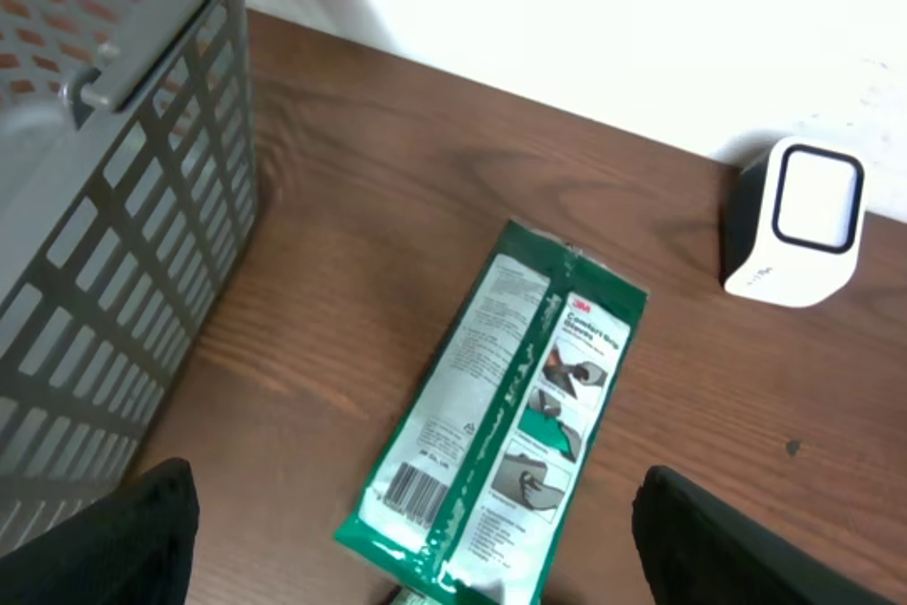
How wide is the barcode where the fingers would close on it? Report lengths in m. Digits only.
0.035

Depth-wise, which is further back, the grey basket or the barcode?
barcode

the depth at the long green packet? Report lengths in m. Digits only.
0.361

